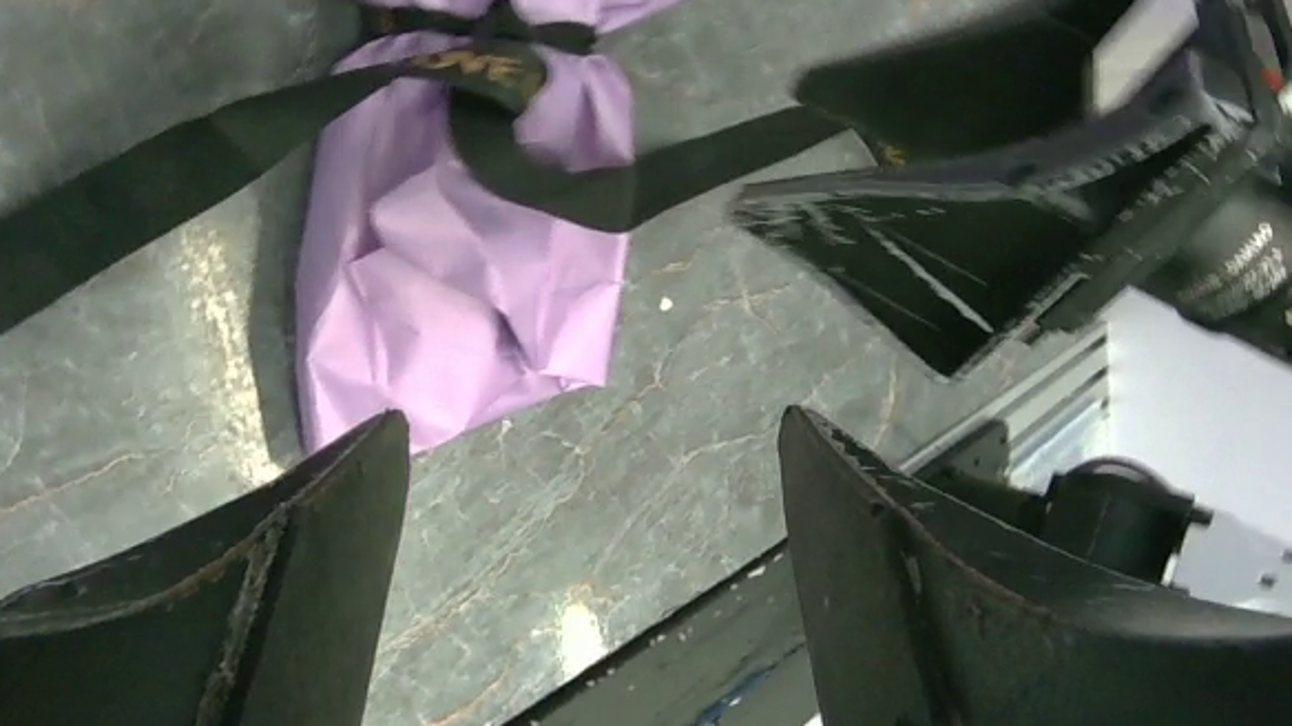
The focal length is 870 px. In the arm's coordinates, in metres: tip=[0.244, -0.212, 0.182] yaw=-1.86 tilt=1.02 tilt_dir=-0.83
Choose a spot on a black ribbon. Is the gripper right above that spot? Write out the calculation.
Black ribbon: at (65, 237)
Spot straight below the gripper: (259, 355)
Gap right in the image: about -0.054 m
Gap up in the image: about 0.037 m
Image right, in the arm's axes = (cos(yaw), sin(yaw)) = (cos(-1.86), sin(-1.86)) = (-0.285, -0.958)
Image up, in the arm's axes = (-sin(yaw), cos(yaw)) = (0.958, -0.285)
Move = gap right * image right + gap up * image up = -0.054 * (-0.285, -0.958) + 0.037 * (0.958, -0.285) = (0.051, 0.041) m
New position = tip + move = (0.244, -0.212) + (0.051, 0.041) = (0.295, -0.171) m
Distance to move = sqrt(0.051^2 + 0.041^2) = 0.065 m
Lined up (within 0.02 m)? 0.065 >= 0.02, so no
